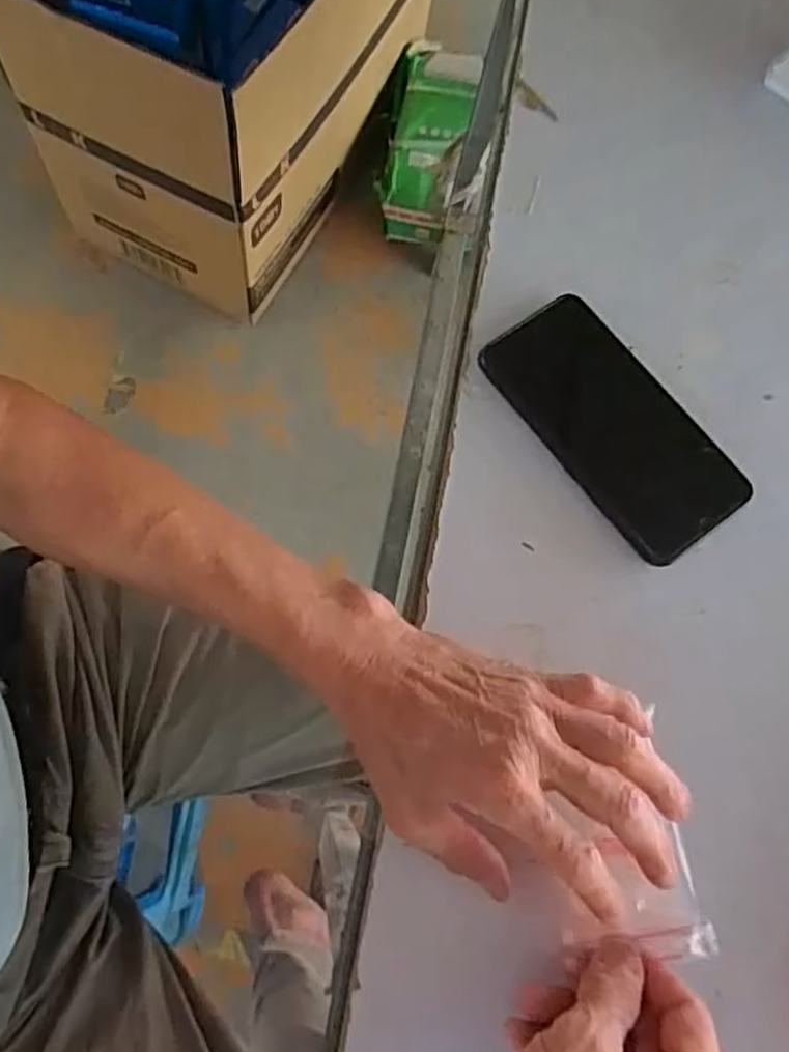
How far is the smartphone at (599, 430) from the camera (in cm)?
42.8
